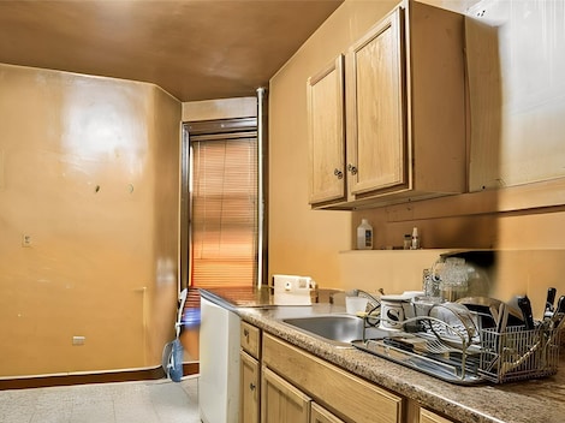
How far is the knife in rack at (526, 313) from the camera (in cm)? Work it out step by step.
Edges: (520, 295), (533, 328)
Physical size ≈ 8.4 cm
Size in pixels = sqrt((533 - 520)^2 + (328 - 295)^2) = 35 px
Focal length ≈ 420 px
Distance = focal length * physical size / size in pixels = 420 * 8.4 / 35 = 100.8 cm
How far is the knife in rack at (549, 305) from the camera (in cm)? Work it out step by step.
Edges: (552, 287), (547, 319)
Physical size ≈ 7.9 cm
Size in pixels = sqrt((552 - 547)^2 + (319 - 287)^2) = 32 px
Distance = focal length * physical size / size in pixels = 420 * 7.9 / 32 = 103.7 cm
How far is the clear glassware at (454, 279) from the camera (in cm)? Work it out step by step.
Edges: (454, 257), (454, 301)
Physical size ≈ 15.7 cm
Size in pixels = 301 - 257 = 44 px
Distance = focal length * physical size / size in pixels = 420 * 15.7 / 44 = 149.9 cm
